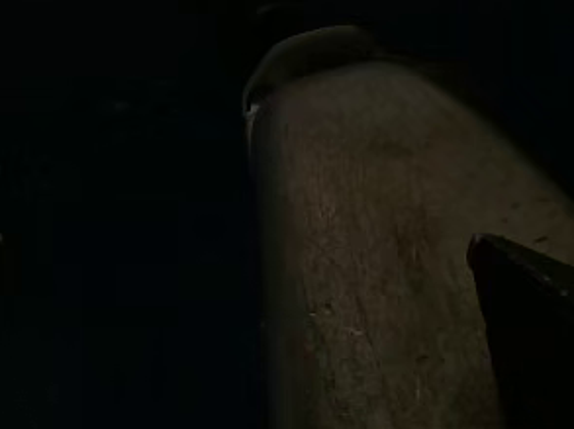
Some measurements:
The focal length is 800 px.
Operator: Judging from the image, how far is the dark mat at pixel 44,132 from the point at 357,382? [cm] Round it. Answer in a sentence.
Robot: The dark mat at pixel 44,132 and the point at 357,382 sit about 47 cm from each other.
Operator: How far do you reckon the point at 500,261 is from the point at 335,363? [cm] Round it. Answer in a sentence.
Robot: The point at 335,363 lies at a distance from the point at 500,261 of about 3 cm.
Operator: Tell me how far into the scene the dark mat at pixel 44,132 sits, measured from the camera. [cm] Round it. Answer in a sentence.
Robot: Along the camera's viewing axis, the dark mat at pixel 44,132 is 55 cm out.
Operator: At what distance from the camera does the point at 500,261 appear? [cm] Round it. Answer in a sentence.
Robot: Measured from the camera, the point at 500,261 is 11 cm away.
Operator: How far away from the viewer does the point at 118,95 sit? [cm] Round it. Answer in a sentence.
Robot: The point at 118,95 appears at a camera distance of 55 cm.
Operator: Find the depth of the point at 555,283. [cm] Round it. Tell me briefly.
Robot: The depth of the point at 555,283 is 10 cm.
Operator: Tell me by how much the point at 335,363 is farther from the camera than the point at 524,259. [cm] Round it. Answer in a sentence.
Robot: Depth-wise, the point at 335,363 exceeds the point at 524,259 by 2 cm.
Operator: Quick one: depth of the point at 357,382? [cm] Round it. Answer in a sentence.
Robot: From the viewpoint of this photo, the point at 357,382 is 12 cm away.
